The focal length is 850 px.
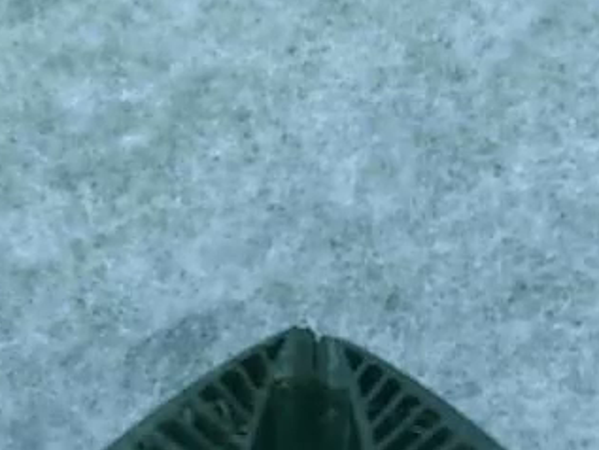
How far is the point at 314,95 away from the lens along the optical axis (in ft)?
0.478

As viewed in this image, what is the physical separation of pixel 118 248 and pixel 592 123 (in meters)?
0.082

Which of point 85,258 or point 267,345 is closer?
point 267,345

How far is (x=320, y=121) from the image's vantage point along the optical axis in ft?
0.476

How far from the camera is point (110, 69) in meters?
0.154

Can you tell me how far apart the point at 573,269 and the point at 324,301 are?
4.1 cm

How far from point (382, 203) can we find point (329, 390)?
0.039m

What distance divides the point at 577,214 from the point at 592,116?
17 mm

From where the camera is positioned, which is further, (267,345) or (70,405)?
(70,405)

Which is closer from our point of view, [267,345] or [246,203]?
[267,345]

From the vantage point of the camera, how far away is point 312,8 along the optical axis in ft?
0.486

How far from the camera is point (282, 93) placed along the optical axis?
14.7 centimetres

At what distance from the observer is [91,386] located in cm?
14.6

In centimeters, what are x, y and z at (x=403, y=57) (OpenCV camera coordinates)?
(1.8, -2.9, 14.4)

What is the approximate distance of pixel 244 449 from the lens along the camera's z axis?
0.100 m

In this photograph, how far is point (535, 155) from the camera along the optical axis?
137 millimetres

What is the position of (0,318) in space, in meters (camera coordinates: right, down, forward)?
(-0.050, 0.016, 0.151)

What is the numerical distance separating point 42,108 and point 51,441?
0.057 metres

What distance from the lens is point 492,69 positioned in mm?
141

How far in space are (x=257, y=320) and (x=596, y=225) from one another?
0.057m

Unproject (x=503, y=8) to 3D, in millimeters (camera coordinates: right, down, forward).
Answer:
(35, -37, 142)
